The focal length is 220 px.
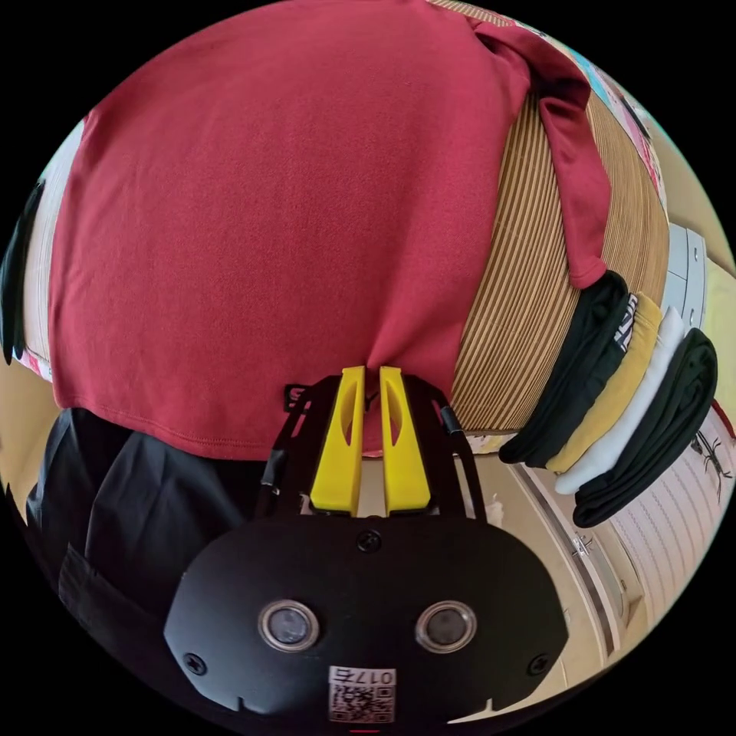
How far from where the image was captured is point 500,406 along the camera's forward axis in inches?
8.22

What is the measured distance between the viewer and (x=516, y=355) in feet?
0.575

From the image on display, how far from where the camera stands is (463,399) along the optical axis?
0.193 m

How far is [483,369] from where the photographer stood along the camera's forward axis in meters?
0.178

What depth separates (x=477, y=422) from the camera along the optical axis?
0.215m

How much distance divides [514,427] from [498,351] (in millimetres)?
135

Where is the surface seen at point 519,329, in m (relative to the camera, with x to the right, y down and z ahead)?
(0.138, -0.040, 0.161)

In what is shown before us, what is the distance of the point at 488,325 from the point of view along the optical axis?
0.156 m

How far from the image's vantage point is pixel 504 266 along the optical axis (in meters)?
0.131

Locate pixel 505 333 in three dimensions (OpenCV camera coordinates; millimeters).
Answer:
(122, -36, 161)

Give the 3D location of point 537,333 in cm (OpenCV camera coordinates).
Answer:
(16.6, -3.9, 16.5)

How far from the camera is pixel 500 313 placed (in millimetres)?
151

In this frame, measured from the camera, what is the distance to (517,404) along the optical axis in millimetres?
212

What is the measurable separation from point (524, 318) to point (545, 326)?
34 mm
